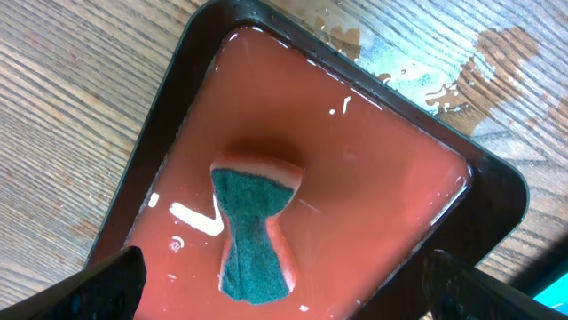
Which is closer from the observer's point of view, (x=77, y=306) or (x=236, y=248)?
(x=77, y=306)

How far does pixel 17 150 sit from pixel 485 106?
303 millimetres

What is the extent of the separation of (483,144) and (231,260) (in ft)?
0.559

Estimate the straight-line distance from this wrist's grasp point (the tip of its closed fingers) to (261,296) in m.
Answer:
0.104

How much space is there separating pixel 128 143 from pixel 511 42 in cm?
23.6

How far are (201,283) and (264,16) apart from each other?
0.191 metres

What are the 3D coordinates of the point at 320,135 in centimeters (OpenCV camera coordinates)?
(2.2, -1.5, 17.7)

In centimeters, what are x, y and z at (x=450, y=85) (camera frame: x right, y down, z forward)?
(9.6, -4.3, 16.5)

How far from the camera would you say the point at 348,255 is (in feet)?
0.667

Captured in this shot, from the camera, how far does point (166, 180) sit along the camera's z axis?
0.194 meters

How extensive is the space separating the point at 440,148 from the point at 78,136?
0.764 ft

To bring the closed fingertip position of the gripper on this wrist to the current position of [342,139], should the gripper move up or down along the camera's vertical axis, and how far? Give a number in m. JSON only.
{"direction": "up", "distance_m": 0.047}

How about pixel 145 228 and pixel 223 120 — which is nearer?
pixel 223 120

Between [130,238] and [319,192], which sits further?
[130,238]

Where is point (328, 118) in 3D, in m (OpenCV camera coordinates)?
(0.026, -0.025, 0.173)

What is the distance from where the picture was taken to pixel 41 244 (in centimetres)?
21.9

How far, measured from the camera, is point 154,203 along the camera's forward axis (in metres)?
0.201

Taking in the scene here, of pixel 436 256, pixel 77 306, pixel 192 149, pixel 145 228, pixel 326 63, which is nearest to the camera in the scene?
pixel 77 306

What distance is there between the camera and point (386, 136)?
0.572ft

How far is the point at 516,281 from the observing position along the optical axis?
203 mm

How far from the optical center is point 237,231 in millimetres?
172

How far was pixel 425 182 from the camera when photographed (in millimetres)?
182

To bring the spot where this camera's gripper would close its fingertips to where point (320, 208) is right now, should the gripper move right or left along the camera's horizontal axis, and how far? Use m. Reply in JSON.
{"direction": "right", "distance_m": 0.025}

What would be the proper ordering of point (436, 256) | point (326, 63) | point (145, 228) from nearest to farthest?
point (436, 256)
point (326, 63)
point (145, 228)

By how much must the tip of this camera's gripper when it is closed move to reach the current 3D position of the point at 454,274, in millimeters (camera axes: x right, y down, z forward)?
(48, -2, -16)

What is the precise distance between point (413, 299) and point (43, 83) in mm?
274

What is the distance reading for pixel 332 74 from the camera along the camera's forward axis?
166 mm
